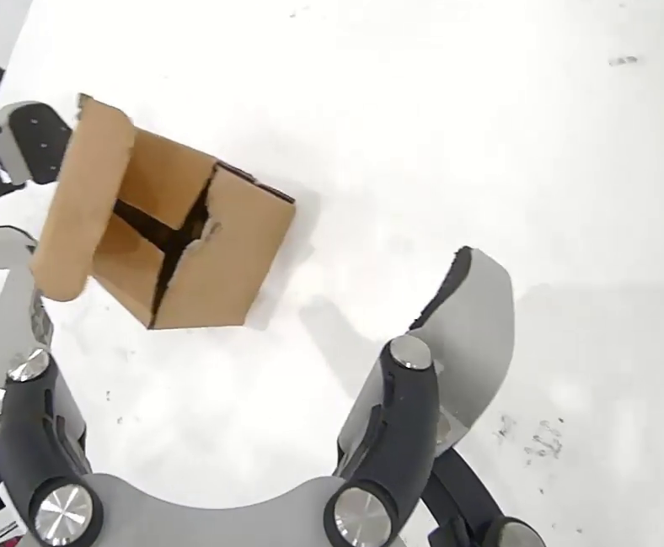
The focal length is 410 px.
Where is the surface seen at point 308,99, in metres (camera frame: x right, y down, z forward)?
(-0.017, -0.105, 0.247)

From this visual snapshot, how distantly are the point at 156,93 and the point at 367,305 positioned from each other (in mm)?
236

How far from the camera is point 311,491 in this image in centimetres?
6.6

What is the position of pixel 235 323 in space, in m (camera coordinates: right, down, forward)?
(-0.062, 0.033, 0.238)

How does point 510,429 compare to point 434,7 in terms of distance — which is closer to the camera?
point 510,429

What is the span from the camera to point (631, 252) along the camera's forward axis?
0.19 m

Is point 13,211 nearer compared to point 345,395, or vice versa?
point 345,395

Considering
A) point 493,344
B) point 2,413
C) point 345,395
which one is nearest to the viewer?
point 2,413

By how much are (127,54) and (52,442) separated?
1.174 ft

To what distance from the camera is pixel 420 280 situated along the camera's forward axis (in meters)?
0.22

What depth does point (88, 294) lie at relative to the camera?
0.982 ft

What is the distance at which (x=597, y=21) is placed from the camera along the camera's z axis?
0.654ft

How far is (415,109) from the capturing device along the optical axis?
8.84 inches

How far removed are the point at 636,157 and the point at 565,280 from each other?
0.193 feet

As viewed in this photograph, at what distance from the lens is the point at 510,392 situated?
0.20 metres

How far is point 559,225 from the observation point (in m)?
0.20

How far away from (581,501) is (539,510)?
0.053 feet
